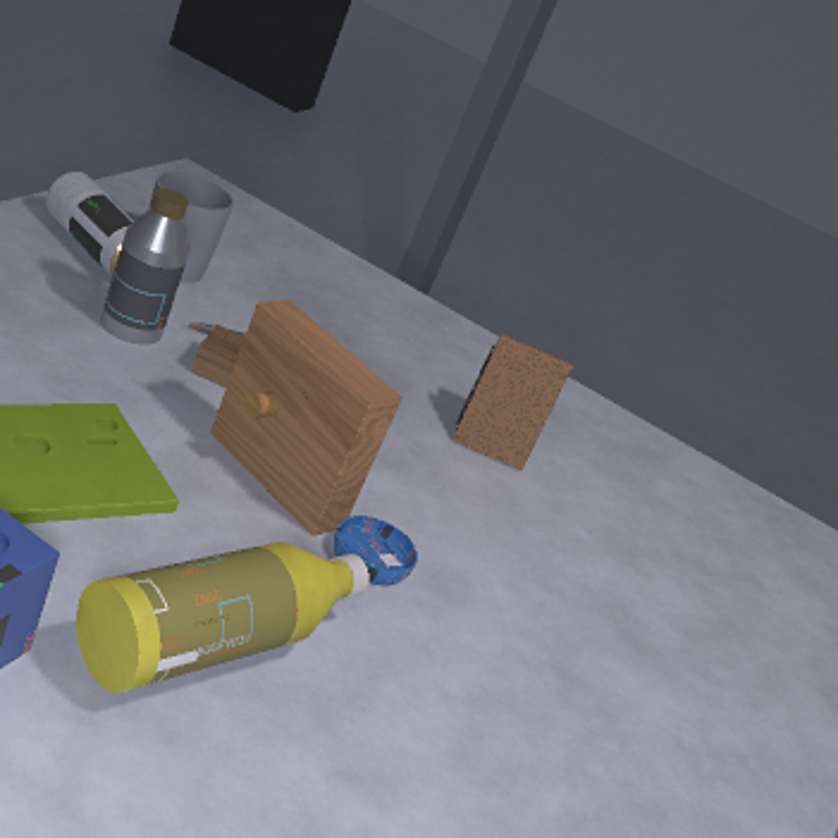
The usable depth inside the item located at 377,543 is 1.3 cm.
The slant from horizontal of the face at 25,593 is 90 degrees.
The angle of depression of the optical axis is 27 degrees.
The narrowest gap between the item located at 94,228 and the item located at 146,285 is 4.0 cm.
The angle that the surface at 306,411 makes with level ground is 90 degrees.
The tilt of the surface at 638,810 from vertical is 90 degrees.
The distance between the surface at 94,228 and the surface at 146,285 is 14.0 cm.
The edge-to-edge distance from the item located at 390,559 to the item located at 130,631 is 3.9 cm.
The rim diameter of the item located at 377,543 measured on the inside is 6.1 cm.
